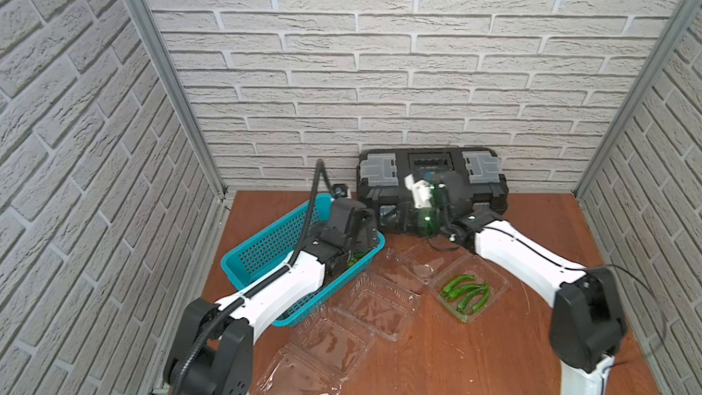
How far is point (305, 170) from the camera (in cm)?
121.9
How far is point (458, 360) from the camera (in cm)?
89.2
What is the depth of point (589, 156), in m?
1.172
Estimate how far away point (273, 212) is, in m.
1.188
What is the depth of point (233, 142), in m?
1.133
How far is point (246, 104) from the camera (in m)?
1.039
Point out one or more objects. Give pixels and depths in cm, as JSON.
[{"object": "clear clamshell container with peppers", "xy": [310, 370], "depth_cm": 83.4}]
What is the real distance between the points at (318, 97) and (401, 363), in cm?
71.8
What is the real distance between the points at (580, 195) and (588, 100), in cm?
34.3
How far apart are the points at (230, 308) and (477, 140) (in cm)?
89.2
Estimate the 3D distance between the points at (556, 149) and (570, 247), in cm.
30.1
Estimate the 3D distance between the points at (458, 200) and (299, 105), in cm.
57.0
